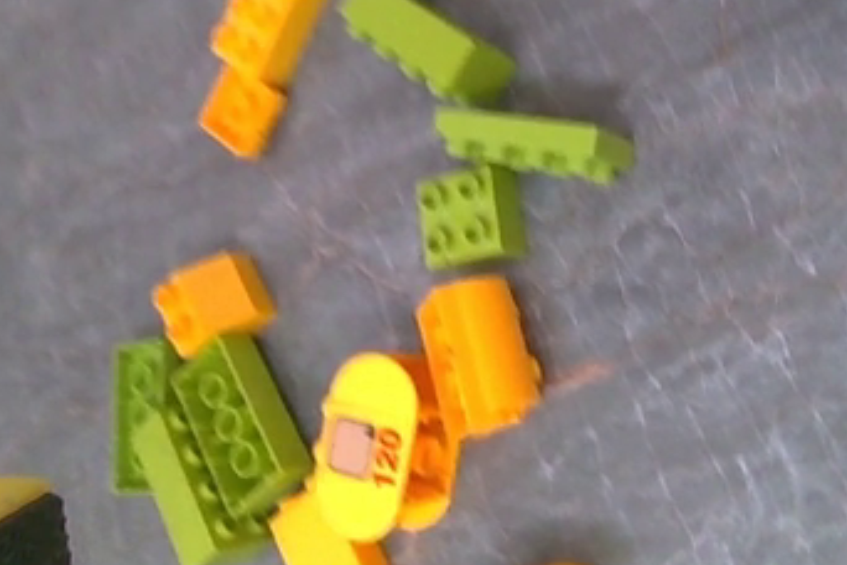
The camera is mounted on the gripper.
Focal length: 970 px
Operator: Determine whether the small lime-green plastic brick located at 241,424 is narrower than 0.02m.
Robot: Nope
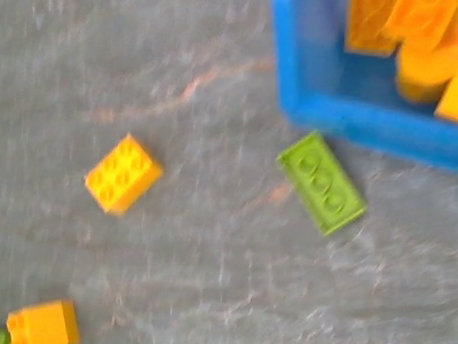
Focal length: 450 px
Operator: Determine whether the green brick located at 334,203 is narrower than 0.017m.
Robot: Nope
